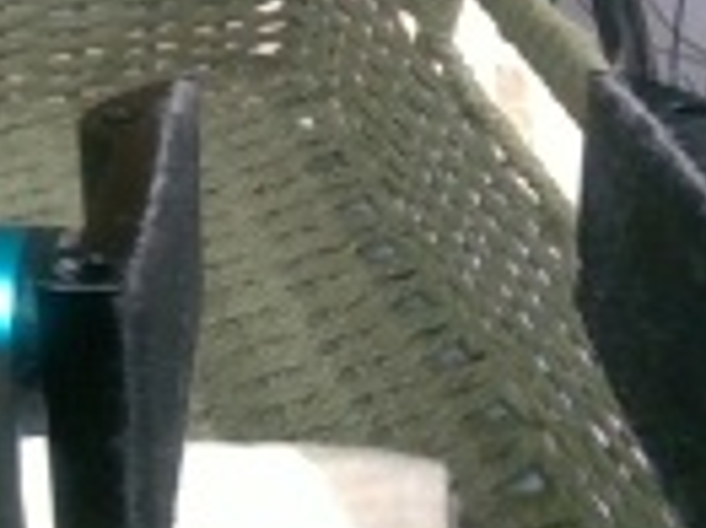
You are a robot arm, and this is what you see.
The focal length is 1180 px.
[INFO] the surface at x=320, y=369 to the surface at x=304, y=261 straight line: 3.9 cm
[INFO] the surface at x=406, y=336 to the surface at x=191, y=514 straight line: 9.4 cm
[INFO] the surface at x=503, y=299 to the surface at x=493, y=228 straight line: 2.0 cm
[INFO] viewer distance to the surface at x=336, y=514: 29.0 cm
[INFO] distance camera to the surface at x=320, y=369: 34.4 cm
[INFO] depth of the surface at x=493, y=228: 33.0 cm
